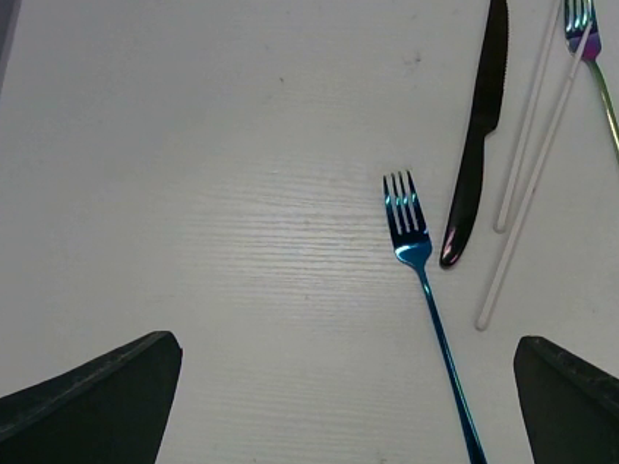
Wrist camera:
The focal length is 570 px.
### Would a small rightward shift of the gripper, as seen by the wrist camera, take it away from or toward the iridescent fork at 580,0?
toward

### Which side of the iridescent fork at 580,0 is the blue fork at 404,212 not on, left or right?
right

